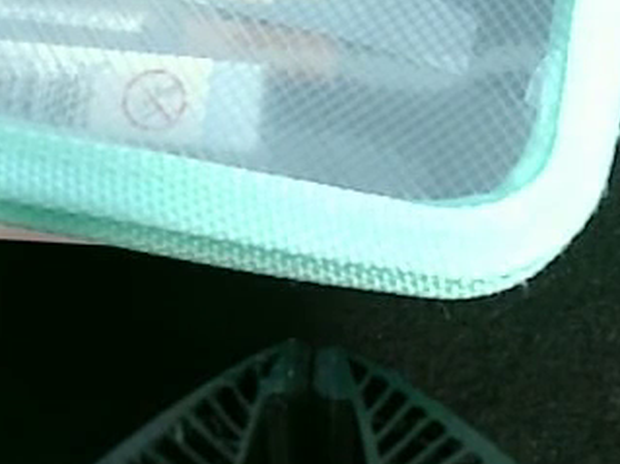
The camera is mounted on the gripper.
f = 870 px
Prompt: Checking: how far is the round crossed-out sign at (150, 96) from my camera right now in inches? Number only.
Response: 6.1

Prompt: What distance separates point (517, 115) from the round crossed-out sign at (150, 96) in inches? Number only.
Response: 2.5

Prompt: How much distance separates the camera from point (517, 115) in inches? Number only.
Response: 5.8

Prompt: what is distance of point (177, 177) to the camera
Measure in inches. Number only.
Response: 5.0

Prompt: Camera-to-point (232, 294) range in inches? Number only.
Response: 6.3

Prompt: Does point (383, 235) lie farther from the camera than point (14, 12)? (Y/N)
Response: N

